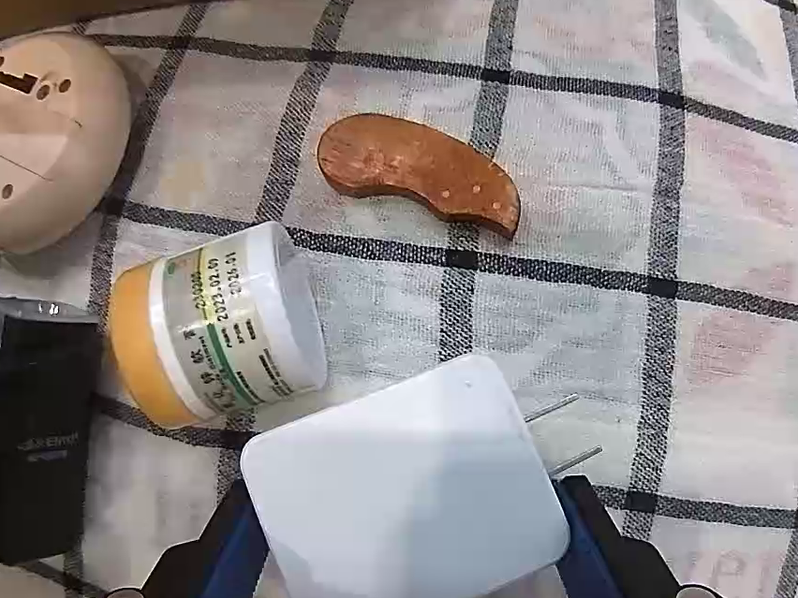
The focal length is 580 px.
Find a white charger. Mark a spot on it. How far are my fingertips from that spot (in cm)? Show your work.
Where the fingertips would meet: at (411, 499), depth ~ 12.9 cm
White charger: at (400, 504), depth ~ 10.0 cm
Ahead = object depth - fingertip depth = 10.0 - 12.9 = -2.9 cm
Right of the fingertips ~ -0.2 cm
Down from the fingertips ~ -0.7 cm
Straight-line distance = sqrt(ahead**2 + right**2 + down**2) = sqrt((-2.9)**2 + (-0.2)**2 + (-0.7)**2) = 3.0 cm
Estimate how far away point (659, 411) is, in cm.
13.9
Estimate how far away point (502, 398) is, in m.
0.106
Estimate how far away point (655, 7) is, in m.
0.152
